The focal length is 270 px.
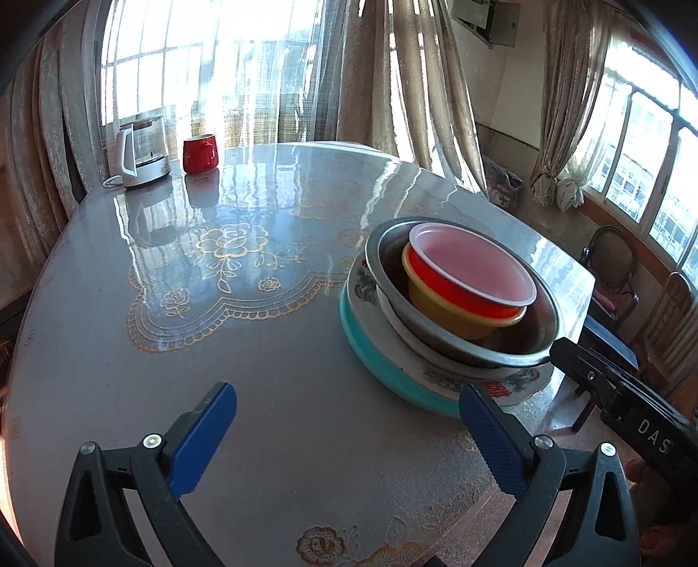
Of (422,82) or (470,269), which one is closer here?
(470,269)

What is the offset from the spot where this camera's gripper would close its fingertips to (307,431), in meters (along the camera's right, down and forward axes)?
(-0.024, 0.047, 0.027)

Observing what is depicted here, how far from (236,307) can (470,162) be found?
64.01 inches

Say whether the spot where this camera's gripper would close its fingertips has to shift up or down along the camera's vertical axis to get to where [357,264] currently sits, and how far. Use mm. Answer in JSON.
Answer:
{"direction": "up", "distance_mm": 69}

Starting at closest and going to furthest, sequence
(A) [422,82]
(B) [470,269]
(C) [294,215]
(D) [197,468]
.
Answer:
(D) [197,468]
(B) [470,269]
(C) [294,215]
(A) [422,82]

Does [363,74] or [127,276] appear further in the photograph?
[363,74]

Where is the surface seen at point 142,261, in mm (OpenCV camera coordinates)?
(-249, -52, 254)

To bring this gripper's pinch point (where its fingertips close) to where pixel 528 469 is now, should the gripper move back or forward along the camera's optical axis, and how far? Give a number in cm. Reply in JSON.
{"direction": "back", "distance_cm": 7.7}

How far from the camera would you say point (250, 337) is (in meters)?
0.205

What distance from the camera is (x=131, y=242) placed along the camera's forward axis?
0.281 m

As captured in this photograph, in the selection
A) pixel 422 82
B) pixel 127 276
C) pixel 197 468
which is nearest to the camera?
pixel 197 468

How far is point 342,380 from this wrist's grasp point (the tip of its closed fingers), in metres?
0.061

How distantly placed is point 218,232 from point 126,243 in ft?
0.497

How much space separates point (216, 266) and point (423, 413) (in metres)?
0.246

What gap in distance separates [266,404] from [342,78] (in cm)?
121.5

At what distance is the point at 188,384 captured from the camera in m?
0.164

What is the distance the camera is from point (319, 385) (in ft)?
0.602

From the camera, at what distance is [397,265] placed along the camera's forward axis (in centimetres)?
22.4

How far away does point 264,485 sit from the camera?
126mm

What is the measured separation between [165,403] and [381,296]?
18.0cm

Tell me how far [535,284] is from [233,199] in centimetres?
44.4

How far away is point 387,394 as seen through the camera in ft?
0.604

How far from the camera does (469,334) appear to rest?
0.183 m

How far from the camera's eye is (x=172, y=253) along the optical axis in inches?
10.74

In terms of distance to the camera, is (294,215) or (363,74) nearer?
(294,215)

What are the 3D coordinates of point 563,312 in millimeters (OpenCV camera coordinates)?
(315, 13, 293)

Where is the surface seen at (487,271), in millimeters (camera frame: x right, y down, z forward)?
(122, -28, 209)
